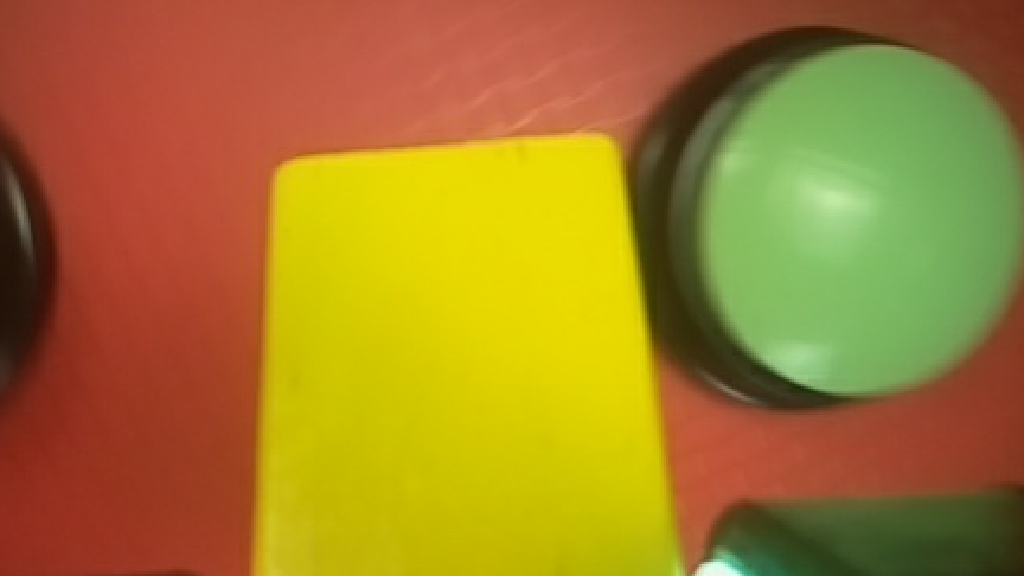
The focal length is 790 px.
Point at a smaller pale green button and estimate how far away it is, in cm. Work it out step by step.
Pixel: (866, 193)
Edges: (787, 375), (943, 63)
Span in the image = √((943 − 787)² + (375 − 63)²) = 349 px
Physical span ≈ 6.9 cm
Depth = focal length × physical span ÷ span in the image = 790 × 6.9 ÷ 349 = 15.6 cm
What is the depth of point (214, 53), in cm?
17.4
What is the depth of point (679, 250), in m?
0.16
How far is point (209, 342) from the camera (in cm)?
18.4
